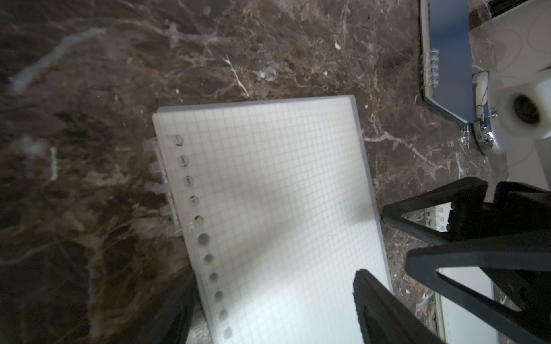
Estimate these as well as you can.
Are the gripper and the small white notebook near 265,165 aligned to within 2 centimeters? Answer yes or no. No.
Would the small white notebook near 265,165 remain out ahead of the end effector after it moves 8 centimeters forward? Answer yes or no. No.
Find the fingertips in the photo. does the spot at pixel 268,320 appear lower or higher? Lower.
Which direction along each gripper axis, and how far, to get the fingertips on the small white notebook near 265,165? Left 0.6 centimeters, up 3.5 centimeters, forward 5.0 centimeters.
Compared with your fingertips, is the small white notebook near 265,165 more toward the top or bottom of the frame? Top.
